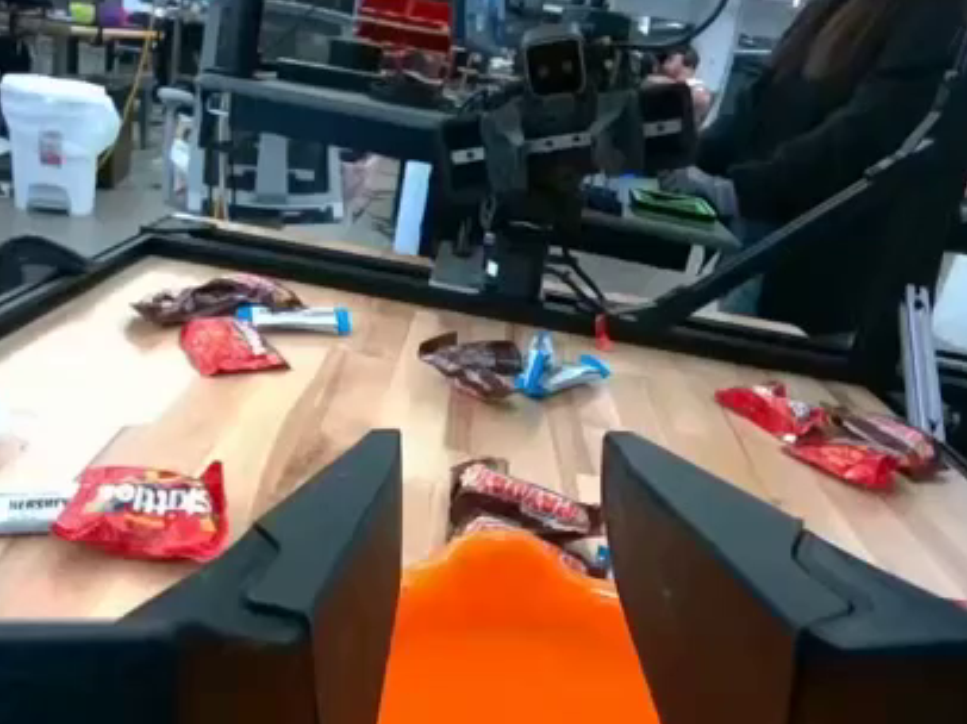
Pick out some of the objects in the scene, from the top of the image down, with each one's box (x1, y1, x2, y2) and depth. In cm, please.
white plastic bin: [0, 74, 121, 217], 361.4 cm
brown candy wrapper: [133, 274, 302, 326], 64.6 cm
blue white candy wrapper: [236, 305, 353, 336], 64.7 cm
red candy bag: [181, 317, 288, 376], 56.2 cm
brown candy wrapper: [419, 331, 524, 402], 61.8 cm
blue white candy wrapper: [514, 331, 557, 398], 60.2 cm
blue white candy wrapper: [541, 355, 610, 395], 63.5 cm
red candy bag: [715, 381, 824, 441], 62.6 cm
red candy bag: [784, 436, 898, 491], 55.5 cm
brown candy wrapper: [450, 460, 603, 543], 41.8 cm
red candy bag: [52, 462, 226, 562], 35.9 cm

